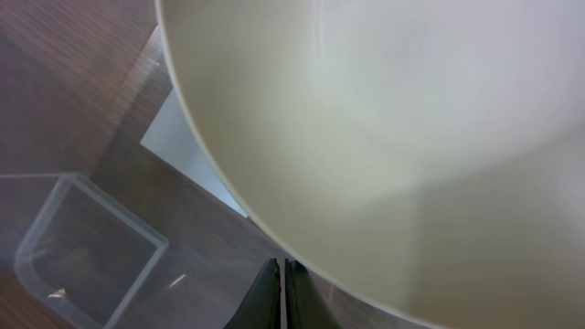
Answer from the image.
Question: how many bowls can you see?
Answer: just one

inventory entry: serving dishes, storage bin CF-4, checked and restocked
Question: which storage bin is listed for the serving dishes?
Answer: bin CF-4

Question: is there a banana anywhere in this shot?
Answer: no, there's no banana in view.

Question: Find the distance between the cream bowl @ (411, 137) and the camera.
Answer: 13.6 centimetres

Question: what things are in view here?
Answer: a big pale round dish, a clear plastic container, a flat white piece, dark gripper tips and a brown wooden-looking surface.

